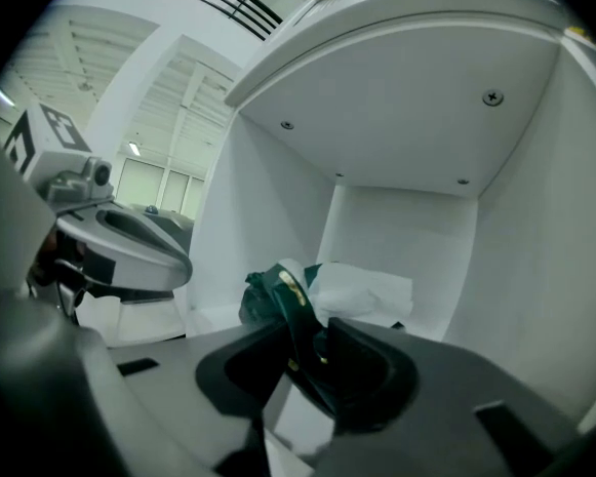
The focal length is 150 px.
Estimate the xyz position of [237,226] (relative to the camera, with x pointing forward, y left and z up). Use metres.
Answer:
(0.178, 0.072, 0.015)

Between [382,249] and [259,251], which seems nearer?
[259,251]

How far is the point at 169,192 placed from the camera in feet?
16.263

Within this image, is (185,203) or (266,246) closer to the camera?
(266,246)

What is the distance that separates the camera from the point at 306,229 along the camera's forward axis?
0.270m

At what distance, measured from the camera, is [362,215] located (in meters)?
0.271

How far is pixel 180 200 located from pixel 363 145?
7207mm

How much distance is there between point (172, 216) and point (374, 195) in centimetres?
57.4

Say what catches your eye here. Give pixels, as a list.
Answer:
- pack [280,292]

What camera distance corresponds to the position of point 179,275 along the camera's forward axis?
0.320 feet

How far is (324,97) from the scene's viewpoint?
10.5 centimetres

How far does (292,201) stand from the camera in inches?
9.16

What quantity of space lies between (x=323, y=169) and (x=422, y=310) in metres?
0.279

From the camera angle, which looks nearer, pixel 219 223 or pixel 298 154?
pixel 219 223

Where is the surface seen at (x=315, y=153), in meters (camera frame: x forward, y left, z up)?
(0.204, -0.024, 0.121)

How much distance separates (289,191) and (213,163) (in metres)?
0.109

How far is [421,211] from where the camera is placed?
20.4 cm

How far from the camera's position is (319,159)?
0.220 metres
